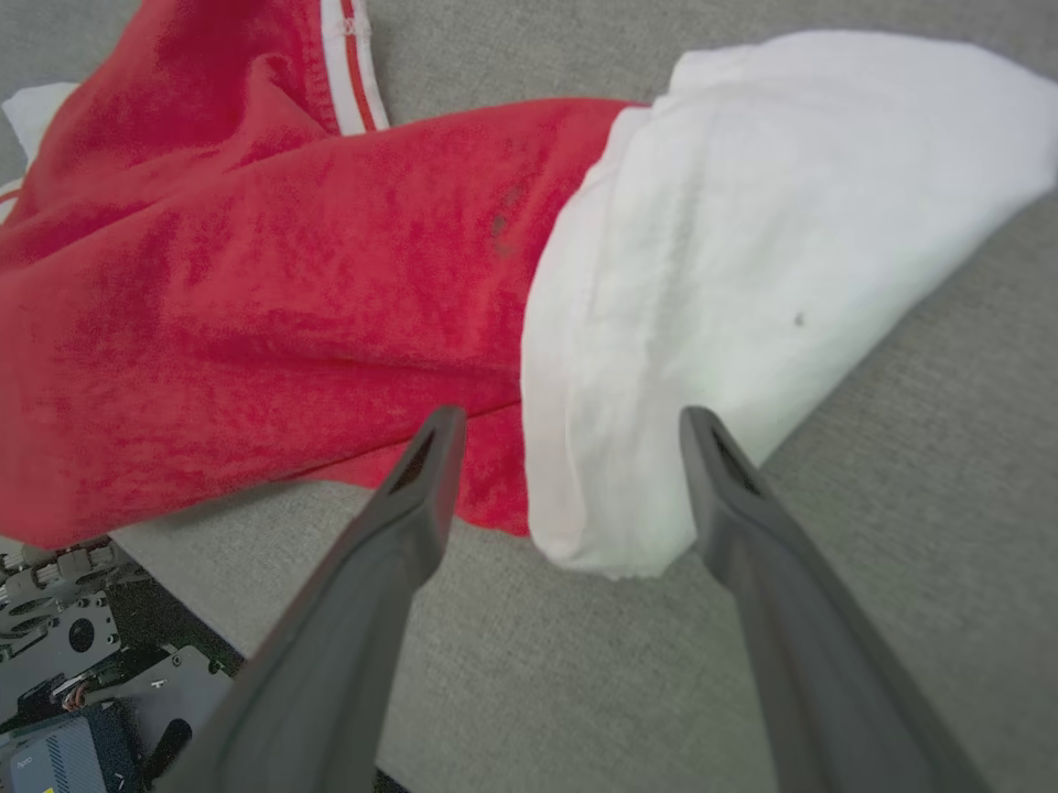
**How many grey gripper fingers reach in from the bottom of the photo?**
Two

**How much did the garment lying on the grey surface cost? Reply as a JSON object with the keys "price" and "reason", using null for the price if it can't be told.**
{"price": null, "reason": "The photo doesn't show what the garment cost."}

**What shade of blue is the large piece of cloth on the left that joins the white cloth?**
It's red, not blue.

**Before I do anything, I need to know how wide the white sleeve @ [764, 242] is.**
About 7.5 centimeters

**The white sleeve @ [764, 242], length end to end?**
About 12.4 centimeters

